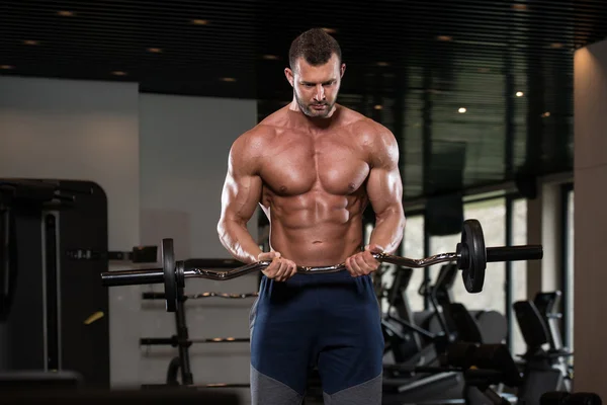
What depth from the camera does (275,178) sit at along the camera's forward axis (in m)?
2.50

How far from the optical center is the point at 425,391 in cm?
843

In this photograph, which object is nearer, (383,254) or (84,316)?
(383,254)

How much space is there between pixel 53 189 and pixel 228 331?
7.45 ft

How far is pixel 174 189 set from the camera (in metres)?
7.08

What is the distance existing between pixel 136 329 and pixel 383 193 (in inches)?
174

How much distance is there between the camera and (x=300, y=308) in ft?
7.97

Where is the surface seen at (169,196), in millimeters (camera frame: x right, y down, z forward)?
(-1087, -45, 7062)

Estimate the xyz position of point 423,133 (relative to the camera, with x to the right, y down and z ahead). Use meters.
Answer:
(1.27, -0.73, 9.20)

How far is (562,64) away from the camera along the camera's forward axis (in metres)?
6.30

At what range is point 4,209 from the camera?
5.24m

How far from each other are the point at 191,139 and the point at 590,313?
341 cm

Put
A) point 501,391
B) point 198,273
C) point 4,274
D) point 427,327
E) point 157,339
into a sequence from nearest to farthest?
point 198,273 → point 4,274 → point 157,339 → point 501,391 → point 427,327

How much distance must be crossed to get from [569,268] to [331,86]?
10419 mm

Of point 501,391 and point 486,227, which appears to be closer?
point 501,391

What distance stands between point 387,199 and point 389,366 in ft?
19.1

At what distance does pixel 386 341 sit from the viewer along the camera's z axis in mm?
10156

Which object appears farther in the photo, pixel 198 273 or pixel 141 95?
pixel 141 95

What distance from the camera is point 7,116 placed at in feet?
21.2

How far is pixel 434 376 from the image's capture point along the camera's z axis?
879cm

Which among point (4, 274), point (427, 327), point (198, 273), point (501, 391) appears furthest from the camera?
point (427, 327)

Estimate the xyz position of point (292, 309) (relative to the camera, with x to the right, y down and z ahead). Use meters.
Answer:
(-0.03, 0.30, 2.43)

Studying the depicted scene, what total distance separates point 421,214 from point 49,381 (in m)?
15.4
